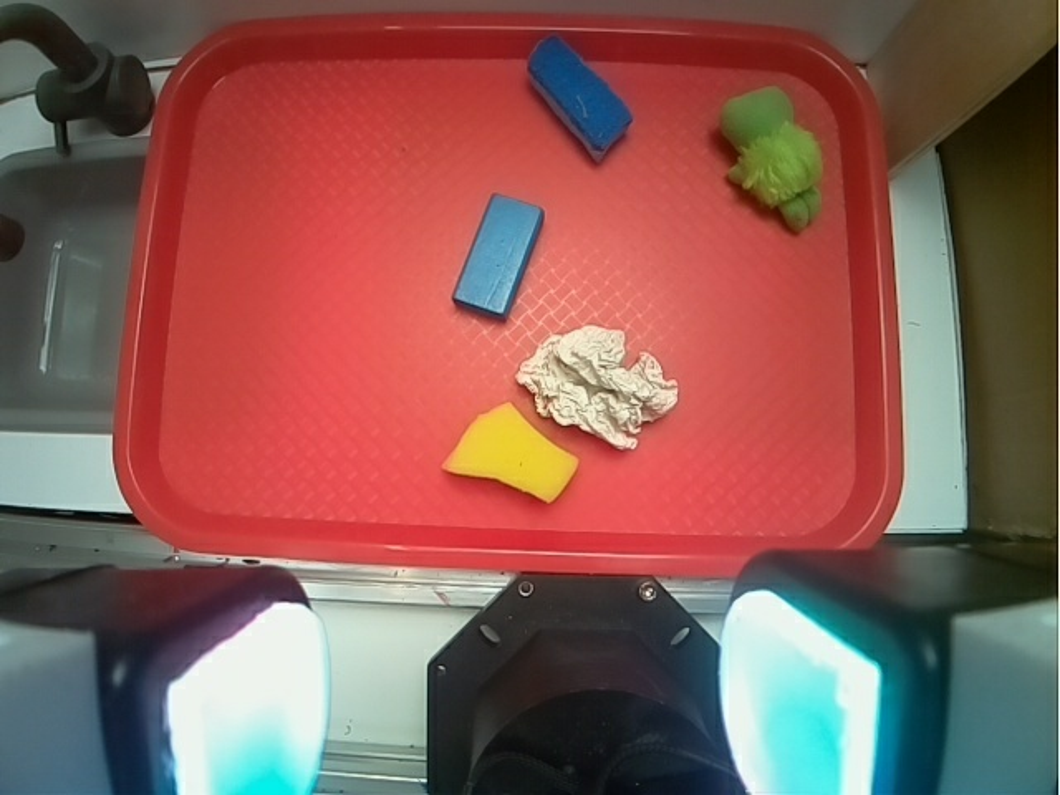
Looking from the camera, where would a wedge on the green animal seen at (x=774, y=158) stop it from drifting sideways into the grey faucet seen at (x=75, y=75), left or right?
=> left
If the image is cropped to the columns between its left edge and the white underside seen at (x=570, y=125)'s center, is the green animal seen at (x=774, y=158)'s center inside the crop?
=> no
Which way should I slide the picture under the crop box to centre the grey faucet seen at (x=75, y=75), left or right?
=> right
